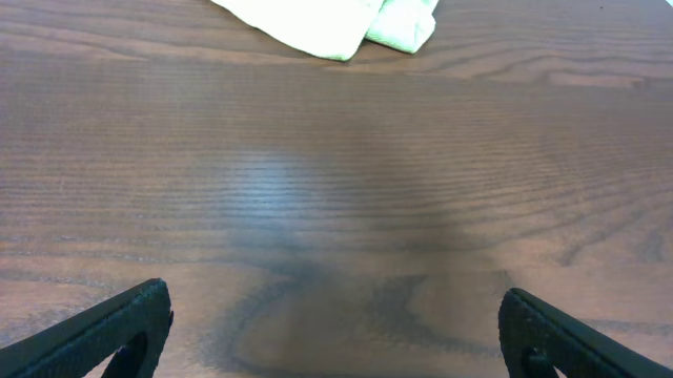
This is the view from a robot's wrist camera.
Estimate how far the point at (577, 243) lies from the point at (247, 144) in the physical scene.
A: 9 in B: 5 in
A
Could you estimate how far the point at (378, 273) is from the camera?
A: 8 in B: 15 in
A
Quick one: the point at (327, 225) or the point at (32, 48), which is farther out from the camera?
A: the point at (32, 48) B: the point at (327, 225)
A
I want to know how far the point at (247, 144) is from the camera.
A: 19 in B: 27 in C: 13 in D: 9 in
D
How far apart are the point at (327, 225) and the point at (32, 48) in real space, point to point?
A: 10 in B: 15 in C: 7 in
A
